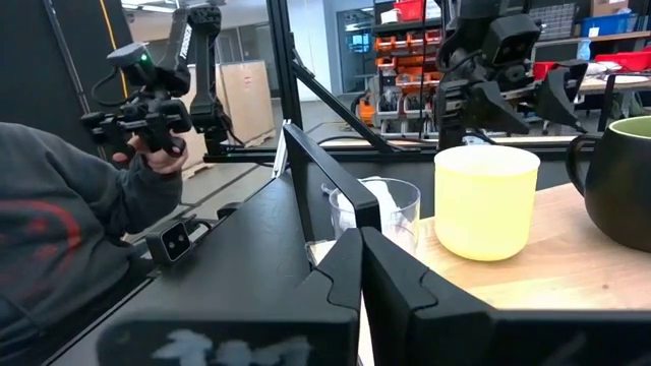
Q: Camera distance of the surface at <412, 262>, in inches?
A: Depth: 3.0in.
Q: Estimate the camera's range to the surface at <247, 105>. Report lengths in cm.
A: Depth: 366.8cm.
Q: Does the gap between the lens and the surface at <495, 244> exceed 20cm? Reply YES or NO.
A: YES.
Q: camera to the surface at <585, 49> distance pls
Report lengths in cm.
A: Close to 178.0cm.
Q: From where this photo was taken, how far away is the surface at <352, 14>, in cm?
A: 467.5cm from the camera.
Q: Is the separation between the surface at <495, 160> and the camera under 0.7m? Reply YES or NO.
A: YES.
